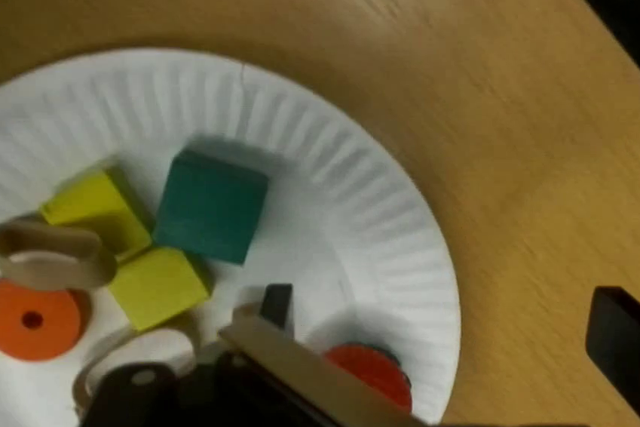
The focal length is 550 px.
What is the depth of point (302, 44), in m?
0.21
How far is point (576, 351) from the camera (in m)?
0.25
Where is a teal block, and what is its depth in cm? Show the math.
Location: (214, 191)
Edges: (163, 194), (258, 221)
Apparent span = √((258 − 163)² + (221 − 194)²) = 99 px
Real span ≈ 3.4 cm
Depth = focal length × real span ÷ apparent span = 550 × 3.4 ÷ 99 = 18.9 cm
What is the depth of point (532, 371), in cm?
25.2
